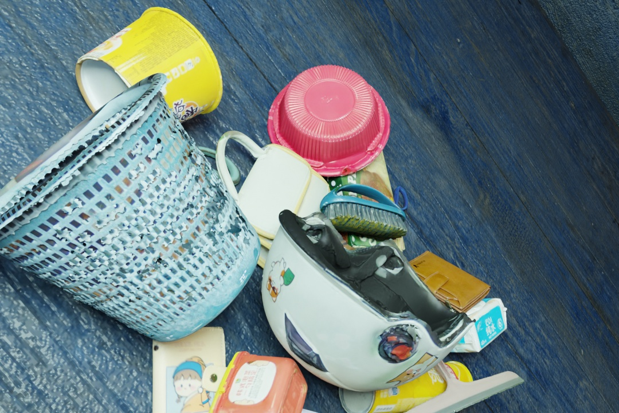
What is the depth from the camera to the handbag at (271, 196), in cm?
71.0
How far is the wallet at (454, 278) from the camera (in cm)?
88.1
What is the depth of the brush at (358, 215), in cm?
75.3
